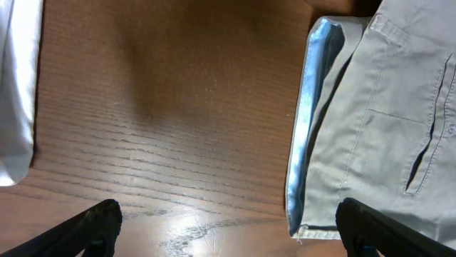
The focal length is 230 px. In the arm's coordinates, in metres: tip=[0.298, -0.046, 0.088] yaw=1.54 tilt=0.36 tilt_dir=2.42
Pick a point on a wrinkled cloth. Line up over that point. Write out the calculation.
Wrinkled cloth: at (24, 64)
Going straight down, the gripper lands at: (199, 148)
Gap right in the picture ≈ -0.115 m
Gap up in the picture ≈ 0.063 m
Picture right, in the arm's axes = (cos(yaw), sin(yaw)) = (cos(1.54), sin(1.54)) = (0.031, 1.000)
Picture up, in the arm's axes = (-sin(yaw), cos(yaw)) = (-1.000, 0.031)
Move = gap right × picture right + gap up × picture up = -0.115 × (0.031, 1.000) + 0.063 × (-1.000, 0.031) = (-0.067, -0.113) m
Target = tip + move = (0.298, -0.046) + (-0.067, -0.113) = (0.231, -0.159) m
Distance to move = √((-0.067)² + (-0.113)²) = 0.131 m
Lined up before moving (within 0.02 m)? 0.131 ≥ 0.02, so no
